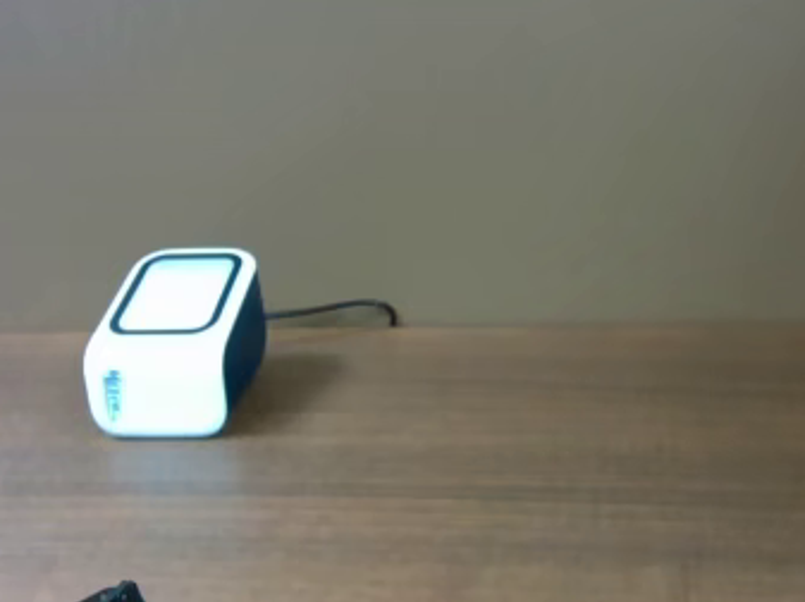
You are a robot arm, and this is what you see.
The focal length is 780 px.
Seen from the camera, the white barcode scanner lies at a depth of 48 centimeters.
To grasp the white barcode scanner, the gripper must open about 11 centimeters.
